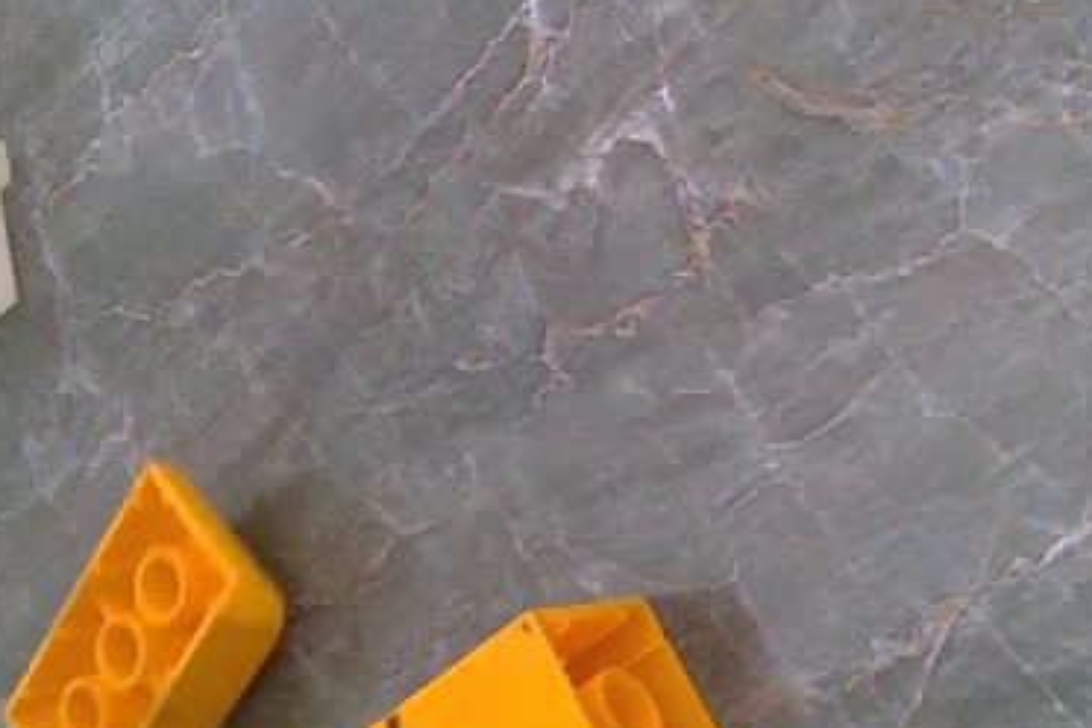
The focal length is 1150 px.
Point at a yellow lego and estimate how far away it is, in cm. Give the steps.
Location: (171, 617)
Endpoints: (66, 611), (224, 714)
Size in the image = sqrt((224 - 66)^2 + (714 - 611)^2) = 189 px
Physical size ≈ 3.5 cm
Depth = focal length * physical size / size in the image = 1150 * 3.5 / 189 = 21.3 cm
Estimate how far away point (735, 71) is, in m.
0.17
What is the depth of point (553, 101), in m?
0.19
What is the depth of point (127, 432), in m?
0.24
